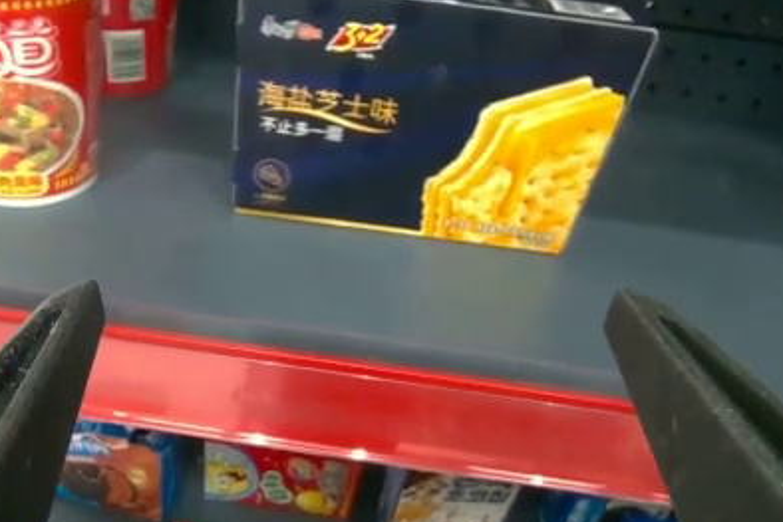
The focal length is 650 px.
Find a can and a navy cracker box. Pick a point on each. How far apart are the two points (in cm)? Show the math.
Can: at (0, 34), depth ≈ 23.7 cm
Navy cracker box: at (434, 90), depth ≈ 25.7 cm
Offset across the image ≈ 16.5 cm
Depth offset = 25.7 - 23.7 = 2.0 cm
Distance = √(offset across the image² + depth offset²) = √(16.5² + 2.0²) = 16.6 cm
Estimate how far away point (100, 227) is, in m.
0.283
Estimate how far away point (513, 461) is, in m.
0.246
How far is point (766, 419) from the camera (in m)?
0.093
